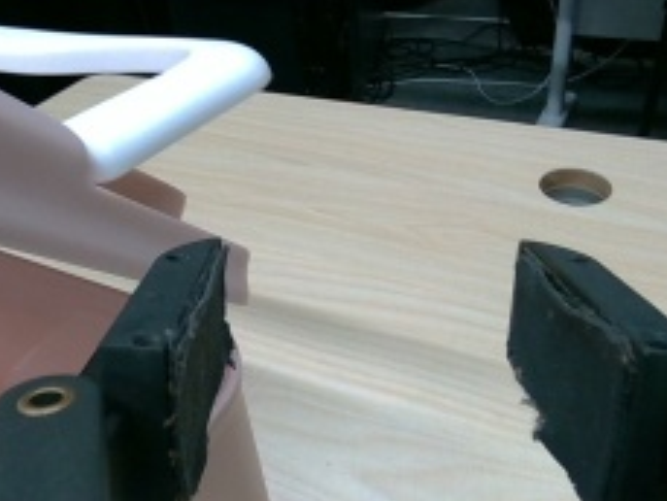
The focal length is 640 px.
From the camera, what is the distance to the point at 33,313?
26.4 centimetres

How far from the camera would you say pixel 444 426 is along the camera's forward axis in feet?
1.026

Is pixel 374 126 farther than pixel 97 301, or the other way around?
pixel 374 126

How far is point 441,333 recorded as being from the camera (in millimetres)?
361

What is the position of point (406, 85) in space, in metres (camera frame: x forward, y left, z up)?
(2.057, -0.234, 0.534)

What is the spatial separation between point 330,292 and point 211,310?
311mm

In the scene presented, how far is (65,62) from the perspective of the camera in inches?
8.40

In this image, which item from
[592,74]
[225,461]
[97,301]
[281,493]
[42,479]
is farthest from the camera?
[592,74]

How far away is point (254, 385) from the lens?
1.127ft

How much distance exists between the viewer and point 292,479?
11.67 inches

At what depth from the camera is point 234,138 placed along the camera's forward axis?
0.564 m

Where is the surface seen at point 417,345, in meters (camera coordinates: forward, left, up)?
(0.356, -0.047, -0.053)

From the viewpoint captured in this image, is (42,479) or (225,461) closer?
(42,479)

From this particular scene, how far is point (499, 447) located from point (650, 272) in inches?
6.38

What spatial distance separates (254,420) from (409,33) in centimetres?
220.3

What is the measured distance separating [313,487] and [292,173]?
0.277 meters

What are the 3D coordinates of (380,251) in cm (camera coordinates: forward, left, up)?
(42.3, -3.0, -0.1)

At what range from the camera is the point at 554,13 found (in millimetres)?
1991

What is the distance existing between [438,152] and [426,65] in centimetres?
173.9

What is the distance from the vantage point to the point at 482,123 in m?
0.549

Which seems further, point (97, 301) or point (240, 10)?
point (240, 10)

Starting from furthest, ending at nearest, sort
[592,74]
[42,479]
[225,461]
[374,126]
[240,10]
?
[592,74] > [240,10] > [374,126] > [225,461] > [42,479]

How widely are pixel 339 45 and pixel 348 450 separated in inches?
70.10
